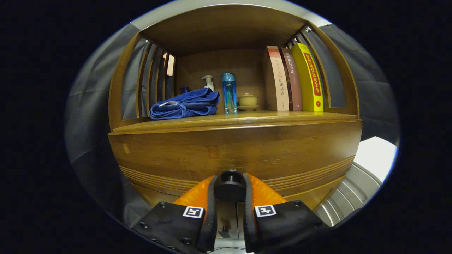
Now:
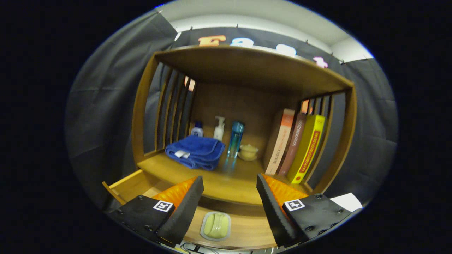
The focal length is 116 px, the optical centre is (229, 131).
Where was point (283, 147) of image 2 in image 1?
[283, 76]
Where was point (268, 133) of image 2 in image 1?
[263, 81]
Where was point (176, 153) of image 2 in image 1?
[160, 106]
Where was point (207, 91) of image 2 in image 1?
[188, 61]
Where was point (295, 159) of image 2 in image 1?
[302, 87]
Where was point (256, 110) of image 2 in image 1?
[241, 64]
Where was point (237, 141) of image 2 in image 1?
[232, 91]
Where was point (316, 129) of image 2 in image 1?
[304, 52]
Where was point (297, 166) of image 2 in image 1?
[309, 91]
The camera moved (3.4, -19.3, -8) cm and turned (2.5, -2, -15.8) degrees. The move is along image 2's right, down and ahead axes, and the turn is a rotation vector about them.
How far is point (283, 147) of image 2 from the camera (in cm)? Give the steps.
Match in image 1: (283, 76)
Lens distortion: too large to triangulate
Estimated depth: about 37.4 cm
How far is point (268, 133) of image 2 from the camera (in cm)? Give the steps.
Match in image 1: (263, 81)
Lens distortion: too large to triangulate
Estimated depth: about 55.1 cm
